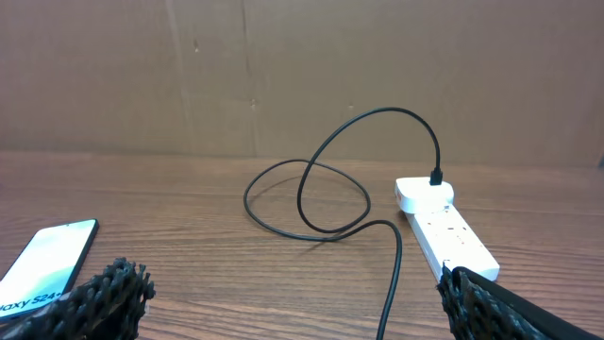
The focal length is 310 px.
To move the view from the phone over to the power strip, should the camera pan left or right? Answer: right
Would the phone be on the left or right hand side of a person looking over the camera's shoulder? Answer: left
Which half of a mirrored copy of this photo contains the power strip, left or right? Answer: left
